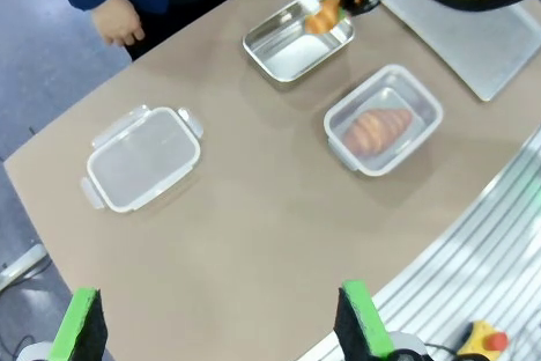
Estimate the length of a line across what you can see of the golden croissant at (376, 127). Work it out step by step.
Real span ≈ 7.0 cm
Edge pixels: (362, 113), (392, 143)
Span in the image = √((392 − 362)² + (143 − 113)²) = 42 px
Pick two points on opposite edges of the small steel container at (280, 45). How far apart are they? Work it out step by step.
Real span ≈ 12.0 cm
Edge pixels: (279, 12), (318, 64)
Span in the image = √((318 − 279)² + (64 − 12)²) = 65 px
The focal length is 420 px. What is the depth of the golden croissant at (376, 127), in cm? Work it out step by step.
Distance = focal length × real span ÷ span in the image = 420 × 7.0 ÷ 42 = 70.0 cm
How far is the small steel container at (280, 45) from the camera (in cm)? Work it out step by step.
Distance = focal length × real span ÷ span in the image = 420 × 12.0 ÷ 65 = 77.5 cm
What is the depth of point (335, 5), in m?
0.590
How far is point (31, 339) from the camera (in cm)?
153.9
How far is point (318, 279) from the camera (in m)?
0.636
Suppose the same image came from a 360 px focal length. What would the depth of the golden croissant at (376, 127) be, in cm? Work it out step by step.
Distance = focal length × real span ÷ span in the image = 360 × 7.0 ÷ 42 = 60.0 cm
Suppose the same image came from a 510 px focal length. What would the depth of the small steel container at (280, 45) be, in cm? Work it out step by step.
Distance = focal length × real span ÷ span in the image = 510 × 12.0 ÷ 65 = 94.2 cm
